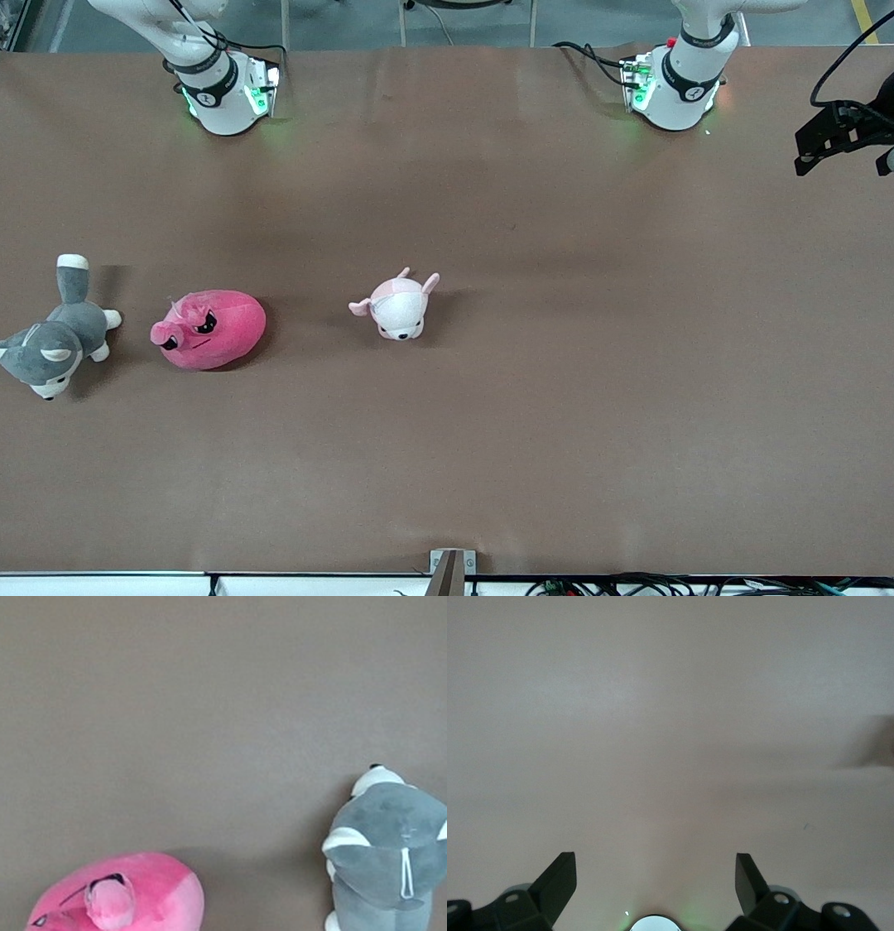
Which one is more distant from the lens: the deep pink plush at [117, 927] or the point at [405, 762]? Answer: I think the point at [405, 762].
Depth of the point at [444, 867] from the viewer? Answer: It's 48.5 centimeters away.
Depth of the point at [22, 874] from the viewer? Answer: Its depth is about 64.3 centimeters.
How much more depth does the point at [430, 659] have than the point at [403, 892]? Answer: It's 15.0 centimeters deeper.
